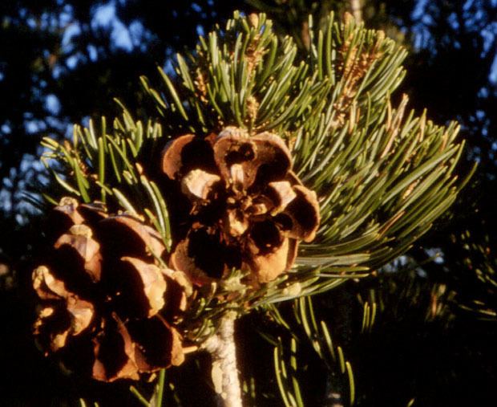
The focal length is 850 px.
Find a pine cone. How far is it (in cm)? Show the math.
Pixel: (107, 296)
Endpoints: (71, 198), (135, 378)
Span in pixels = sqrt((135 - 71)^2 + (378 - 198)^2) = 191 px
Actual span: about 5.0 cm
Depth = focal length * actual span / span in pixels = 850 * 5.0 / 191 = 22.3 cm
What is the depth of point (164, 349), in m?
0.221
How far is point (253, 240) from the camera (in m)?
0.224
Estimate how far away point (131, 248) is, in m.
0.218
